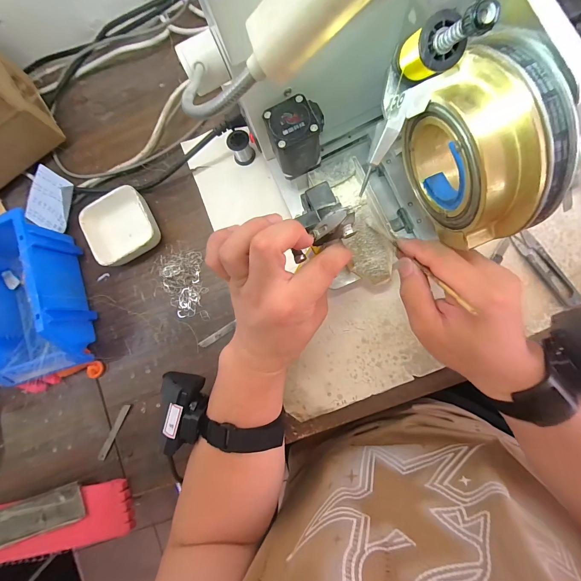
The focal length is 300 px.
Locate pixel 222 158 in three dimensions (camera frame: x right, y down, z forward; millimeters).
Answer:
(-88, -170, 387)

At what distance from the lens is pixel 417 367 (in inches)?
13.45

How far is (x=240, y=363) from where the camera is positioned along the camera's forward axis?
0.275 m

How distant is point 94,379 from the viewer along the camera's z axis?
38.8 cm

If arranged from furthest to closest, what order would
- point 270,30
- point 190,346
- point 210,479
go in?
1. point 190,346
2. point 210,479
3. point 270,30

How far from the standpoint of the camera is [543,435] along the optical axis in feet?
0.857

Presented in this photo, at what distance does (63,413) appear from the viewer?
39.6cm

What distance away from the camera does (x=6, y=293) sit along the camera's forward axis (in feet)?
1.320

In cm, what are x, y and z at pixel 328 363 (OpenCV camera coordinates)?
(4.5, 8.6, 35.4)

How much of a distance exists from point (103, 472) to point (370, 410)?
341 mm

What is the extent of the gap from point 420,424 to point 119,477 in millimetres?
382

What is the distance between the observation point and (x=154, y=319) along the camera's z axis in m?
0.389

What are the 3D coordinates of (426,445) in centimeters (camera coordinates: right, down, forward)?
(15.5, 17.7, 34.2)

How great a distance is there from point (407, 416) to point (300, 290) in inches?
10.65

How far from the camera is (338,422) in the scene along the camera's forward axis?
1.139 feet

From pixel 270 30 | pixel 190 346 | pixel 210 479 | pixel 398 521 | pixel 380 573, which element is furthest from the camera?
pixel 190 346

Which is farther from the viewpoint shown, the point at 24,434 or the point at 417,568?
the point at 24,434

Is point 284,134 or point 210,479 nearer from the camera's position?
point 284,134

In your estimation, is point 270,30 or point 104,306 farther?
point 104,306

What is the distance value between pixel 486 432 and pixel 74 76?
0.727m

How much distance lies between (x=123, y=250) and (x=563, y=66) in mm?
431

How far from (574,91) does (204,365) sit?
0.382 metres

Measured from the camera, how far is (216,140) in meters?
0.382
